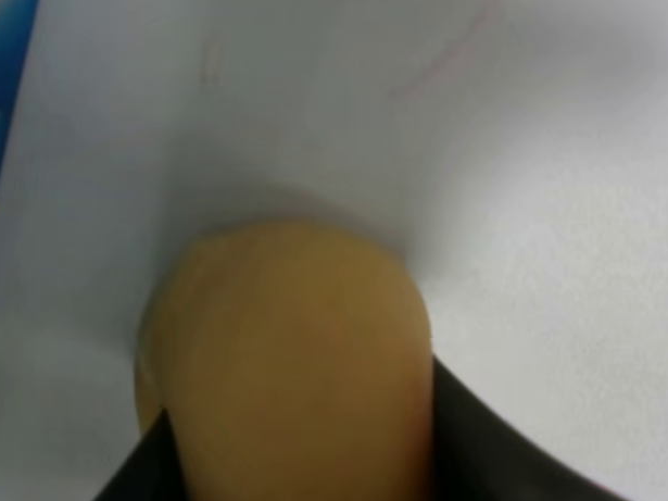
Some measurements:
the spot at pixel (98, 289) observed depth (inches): 5.6
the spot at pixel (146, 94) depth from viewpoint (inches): 5.0
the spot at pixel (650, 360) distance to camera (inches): 5.8
